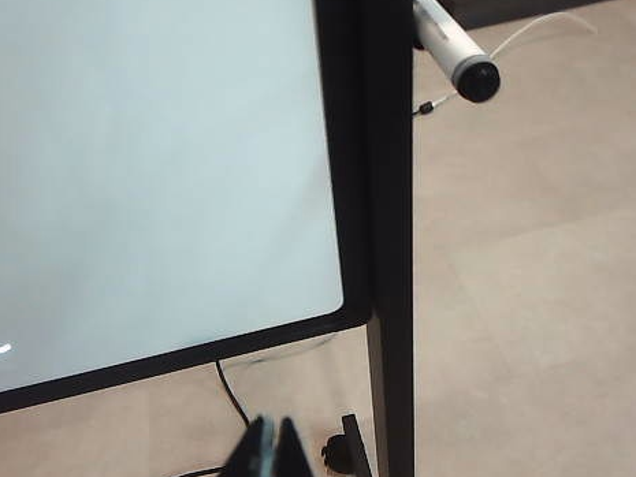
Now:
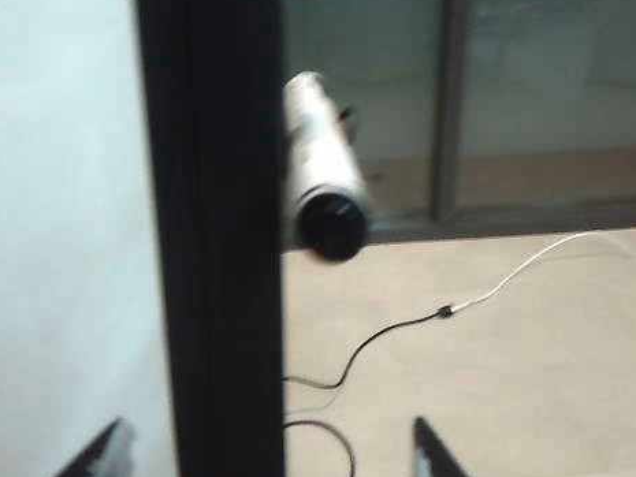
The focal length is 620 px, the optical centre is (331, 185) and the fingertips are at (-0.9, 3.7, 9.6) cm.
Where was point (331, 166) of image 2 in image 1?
[467, 42]
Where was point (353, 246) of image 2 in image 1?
[494, 92]
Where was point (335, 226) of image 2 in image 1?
[485, 82]
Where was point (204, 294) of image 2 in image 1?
[361, 131]
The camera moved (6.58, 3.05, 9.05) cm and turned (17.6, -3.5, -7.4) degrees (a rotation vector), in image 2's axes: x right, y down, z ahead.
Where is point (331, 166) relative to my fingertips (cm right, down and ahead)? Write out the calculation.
In image 1: (467, 42)
Lens distortion: small
Corrected for the turn = (467, 42) rotated by (-17.6, 3.5, 7.4) degrees = (510, 255)
Disparity in x = 510 - 331 = 179 px
Pixels from centre = 510 - 331 = 179 px
Depth = (focal length * move right - pixels from centre * move ahead) / disparity = (620 * 6.58 - 179 * 9.05) / 179 = (4079.6 - 1619.95) / 179 = 2459.65 / 179 = 13.7 cm
Right of the camera = (x - centre x) * depth / focal length = (331 - 331) * 13.7 / 620 = 0.0 cm
Down from the camera = (y - centre y) * depth / focal length = (166 - 185) * 13.7 / 620 = -0.4 cm
From the fingertips = (right, down, depth) - fingertips = (0.0, -0.4, 13.7) - (-0.9, 3.7, 9.6) = (0.9, -4.1, 4.1) cm
Between the fingers? no
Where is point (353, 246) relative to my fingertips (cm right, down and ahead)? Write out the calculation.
In image 1: (494, 92)
Lens distortion: small
Corrected for the turn = (494, 92) rotated by (-17.6, 3.5, 7.4) degrees = (535, 309)
Disparity in x = 535 - 353 = 182 px
Pixels from centre = 535 - 331 = 204 px
Depth = (focal length * move right - pixels from centre * move ahead) / disparity = (620 * 6.58 - 204 * 9.05) / 182 = (4079.6 - 1846.2) / 182 = 2233.4 / 182 = 12.3 cm
Right of the camera = (x - centre x) * depth / focal length = (353 - 331) * 12.3 / 620 = 0.4 cm
Down from the camera = (y - centre y) * depth / focal length = (246 - 185) * 12.3 / 620 = 1.2 cm
From the fingertips = (right, down, depth) - fingertips = (0.4, 1.2, 12.3) - (-0.9, 3.7, 9.6) = (1.3, -2.5, 2.7) cm
Between the fingers? no
